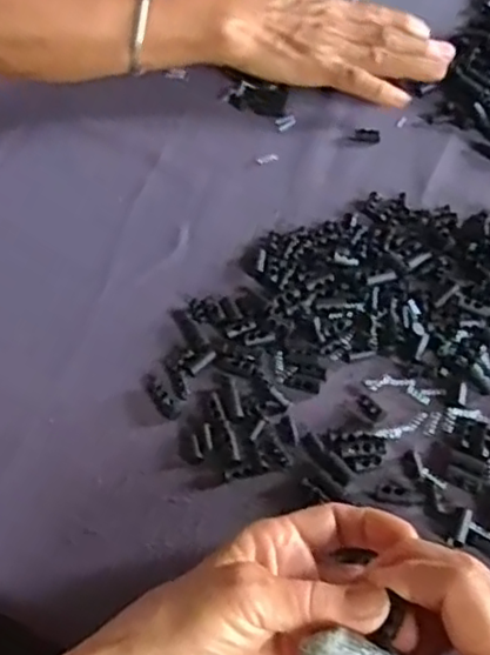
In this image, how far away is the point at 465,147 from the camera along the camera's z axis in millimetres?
521

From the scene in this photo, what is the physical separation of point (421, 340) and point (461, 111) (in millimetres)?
205

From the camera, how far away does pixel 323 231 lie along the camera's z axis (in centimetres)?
47.5

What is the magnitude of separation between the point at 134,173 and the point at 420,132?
0.206 metres

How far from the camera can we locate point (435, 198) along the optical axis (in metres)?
0.489

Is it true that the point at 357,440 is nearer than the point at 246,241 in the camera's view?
Yes

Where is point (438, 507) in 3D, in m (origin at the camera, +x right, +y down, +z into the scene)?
(0.096, 0.089, 0.371)

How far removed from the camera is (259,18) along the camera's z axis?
51.7cm

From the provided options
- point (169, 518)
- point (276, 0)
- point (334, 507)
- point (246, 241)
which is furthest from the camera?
point (276, 0)

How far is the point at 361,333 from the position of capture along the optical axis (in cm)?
43.0

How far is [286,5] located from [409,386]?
11.51 inches

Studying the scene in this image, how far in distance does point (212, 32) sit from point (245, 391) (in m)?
0.258

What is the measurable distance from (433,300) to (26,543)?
26.2 cm

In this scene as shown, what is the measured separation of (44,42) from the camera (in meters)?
0.483

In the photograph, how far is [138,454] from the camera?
394mm

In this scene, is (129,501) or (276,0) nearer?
(129,501)

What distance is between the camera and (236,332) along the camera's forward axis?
43.2 cm

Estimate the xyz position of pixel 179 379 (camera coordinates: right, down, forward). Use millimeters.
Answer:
(-38, 29, 418)

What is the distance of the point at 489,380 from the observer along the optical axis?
1.336 feet

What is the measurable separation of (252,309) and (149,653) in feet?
0.686

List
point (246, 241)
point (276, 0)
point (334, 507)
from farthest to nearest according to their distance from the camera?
point (276, 0) → point (246, 241) → point (334, 507)

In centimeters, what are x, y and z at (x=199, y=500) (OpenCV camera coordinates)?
(-2.4, 8.9, 37.9)

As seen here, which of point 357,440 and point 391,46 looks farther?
point 391,46
